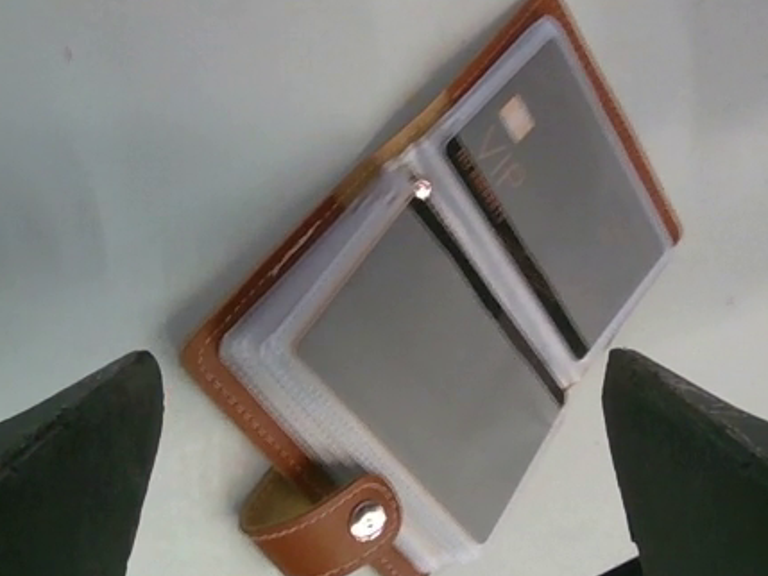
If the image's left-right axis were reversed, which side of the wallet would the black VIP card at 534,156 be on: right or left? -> Left
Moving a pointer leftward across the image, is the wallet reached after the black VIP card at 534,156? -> Yes
